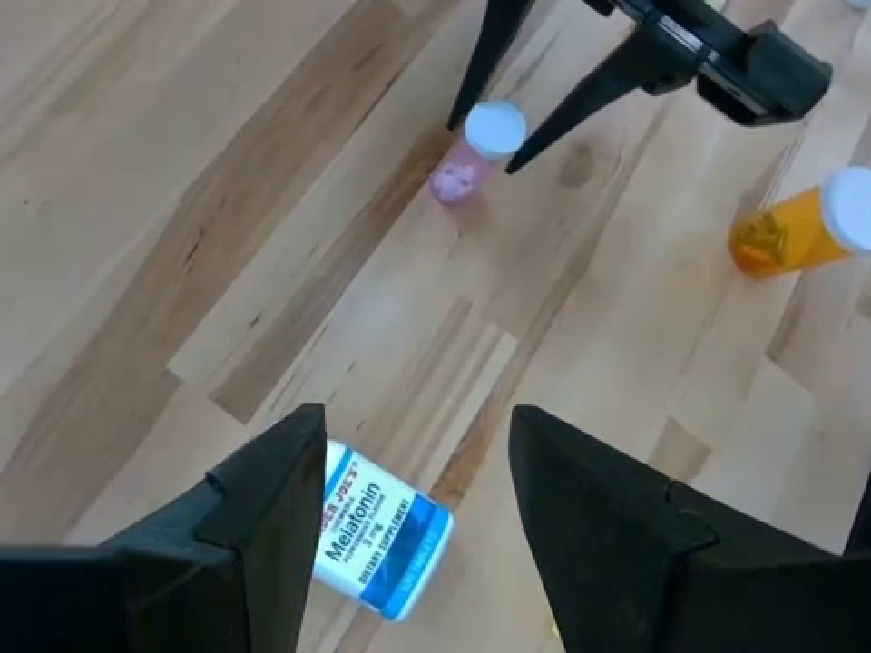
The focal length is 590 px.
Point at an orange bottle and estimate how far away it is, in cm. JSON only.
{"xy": [837, 224], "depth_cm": 28.8}
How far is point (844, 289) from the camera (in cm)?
36.9
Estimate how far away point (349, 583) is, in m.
0.224
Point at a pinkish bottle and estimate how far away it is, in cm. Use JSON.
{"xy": [490, 142], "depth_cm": 24.9}
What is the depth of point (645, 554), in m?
0.063
